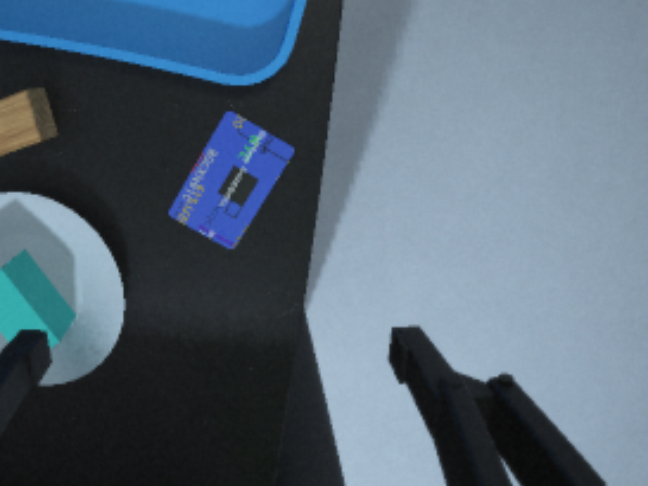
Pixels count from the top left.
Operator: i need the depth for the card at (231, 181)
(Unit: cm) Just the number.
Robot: 37.6
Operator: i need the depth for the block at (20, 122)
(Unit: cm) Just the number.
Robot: 30.8
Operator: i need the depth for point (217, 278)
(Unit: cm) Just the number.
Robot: 39.6
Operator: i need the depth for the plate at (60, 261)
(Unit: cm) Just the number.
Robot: 37.1
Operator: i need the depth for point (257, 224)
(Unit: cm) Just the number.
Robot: 38.8
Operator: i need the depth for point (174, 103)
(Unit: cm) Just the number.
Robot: 35.5
